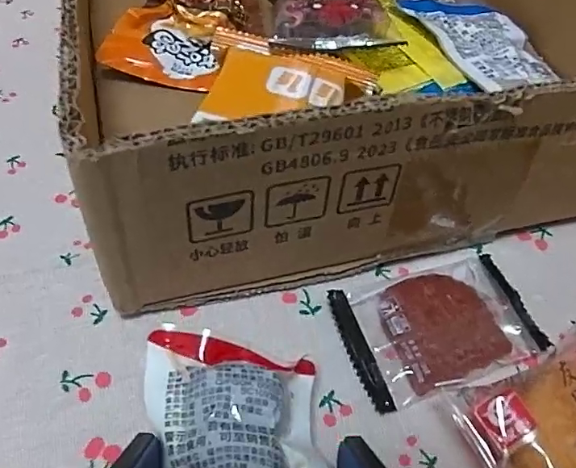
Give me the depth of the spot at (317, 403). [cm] Around 18.8 centimetres.
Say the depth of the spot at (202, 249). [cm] Depth: 18.6 centimetres.
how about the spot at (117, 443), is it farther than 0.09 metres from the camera Yes
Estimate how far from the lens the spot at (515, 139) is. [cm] It's roughly 19.3 centimetres from the lens.
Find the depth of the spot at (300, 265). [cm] 21.0 centimetres or so.
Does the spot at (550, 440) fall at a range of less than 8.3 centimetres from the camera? No
